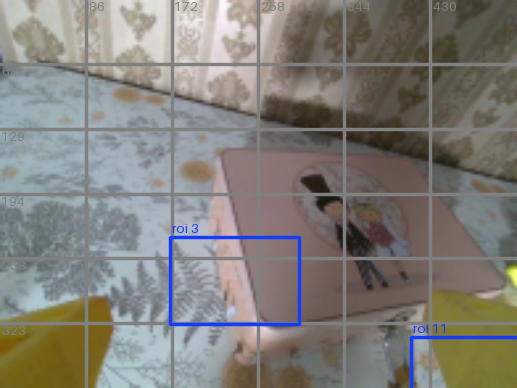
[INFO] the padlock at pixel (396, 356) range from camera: 29.2 cm
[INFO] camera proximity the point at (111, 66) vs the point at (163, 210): The point at (163, 210)
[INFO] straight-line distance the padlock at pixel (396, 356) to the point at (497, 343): 26.7 cm
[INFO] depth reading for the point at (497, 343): 6.6 cm
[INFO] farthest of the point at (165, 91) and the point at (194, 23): The point at (165, 91)
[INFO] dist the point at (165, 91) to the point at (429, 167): 47.2 cm
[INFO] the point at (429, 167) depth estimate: 55.6 cm
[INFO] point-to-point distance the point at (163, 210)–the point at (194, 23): 27.1 cm
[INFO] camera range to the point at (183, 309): 27.7 cm
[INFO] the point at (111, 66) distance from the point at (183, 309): 39.7 cm
